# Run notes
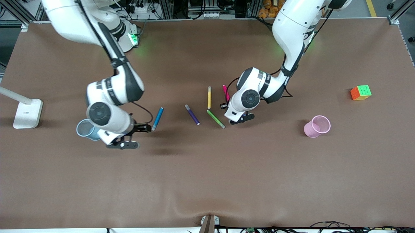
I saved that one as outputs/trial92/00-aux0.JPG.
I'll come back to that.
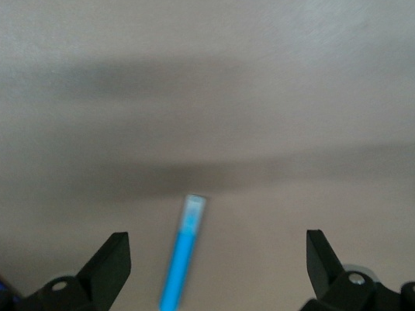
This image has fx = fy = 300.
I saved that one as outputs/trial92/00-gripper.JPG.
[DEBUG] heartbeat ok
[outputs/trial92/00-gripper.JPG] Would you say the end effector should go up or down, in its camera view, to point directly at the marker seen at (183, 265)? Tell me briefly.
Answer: Needs to go down.
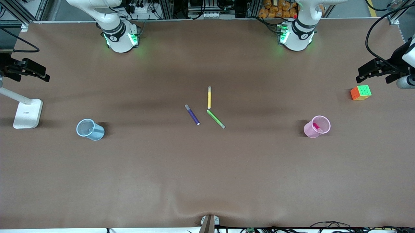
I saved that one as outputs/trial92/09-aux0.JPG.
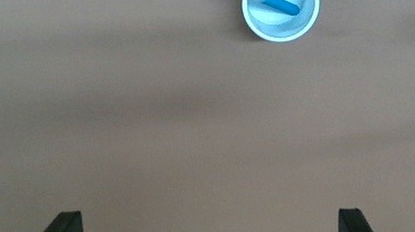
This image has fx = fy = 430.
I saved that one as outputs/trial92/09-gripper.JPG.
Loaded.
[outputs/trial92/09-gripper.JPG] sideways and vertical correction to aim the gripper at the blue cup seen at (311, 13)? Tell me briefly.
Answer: Adjust 99 mm right and 73 mm up.
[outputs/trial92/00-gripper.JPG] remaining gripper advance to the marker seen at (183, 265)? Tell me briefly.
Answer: Around 105 mm to go.
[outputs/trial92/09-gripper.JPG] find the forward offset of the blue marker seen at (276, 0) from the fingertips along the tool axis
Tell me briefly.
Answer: Estimated 392 mm.
